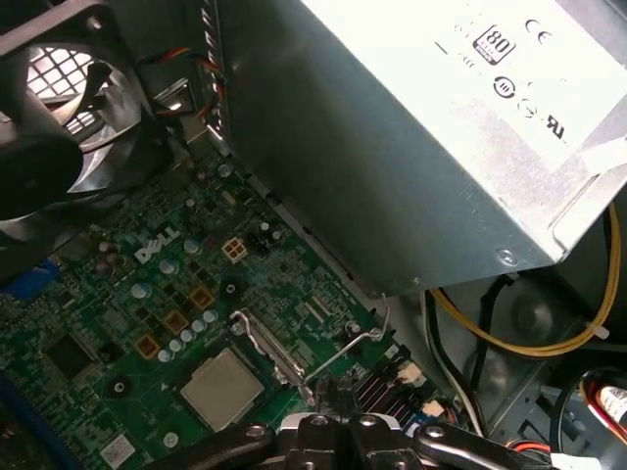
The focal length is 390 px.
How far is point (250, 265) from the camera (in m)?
0.23
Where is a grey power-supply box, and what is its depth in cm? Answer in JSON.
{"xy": [421, 147], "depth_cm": 10.5}
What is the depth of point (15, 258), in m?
0.15
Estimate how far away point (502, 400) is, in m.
0.24
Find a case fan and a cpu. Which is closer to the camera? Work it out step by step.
Case fan: pixel (49, 117), depth ~ 12.3 cm
Cpu: pixel (220, 389), depth ~ 20.3 cm
Comparison: 12.3 < 20.3
Closer to the camera: case fan
